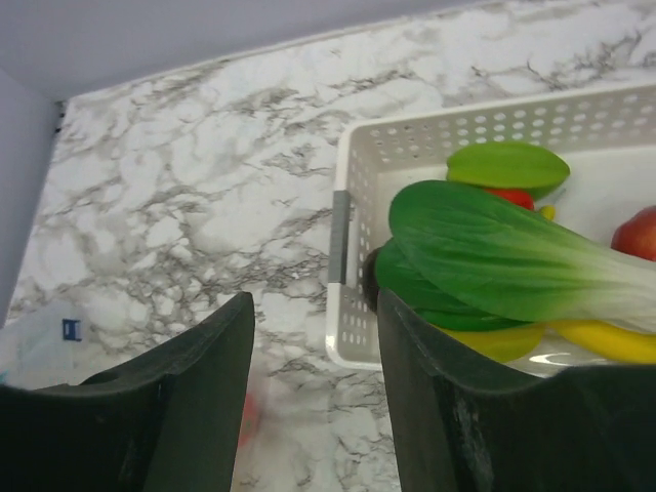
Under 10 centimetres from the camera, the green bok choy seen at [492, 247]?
No
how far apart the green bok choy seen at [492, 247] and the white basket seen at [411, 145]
That's roughly 14.9 centimetres.
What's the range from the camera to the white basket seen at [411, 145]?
Around 37.3 centimetres.
